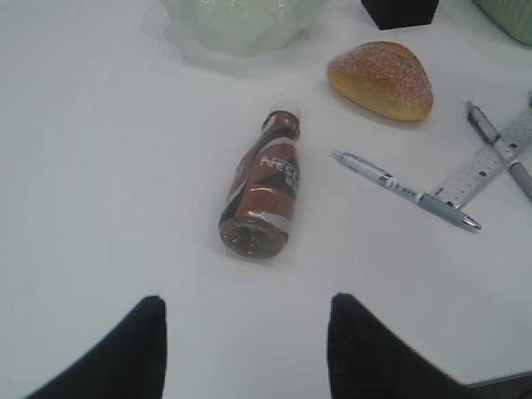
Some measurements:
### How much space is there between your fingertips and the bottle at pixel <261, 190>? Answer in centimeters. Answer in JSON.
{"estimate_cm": 24.9}

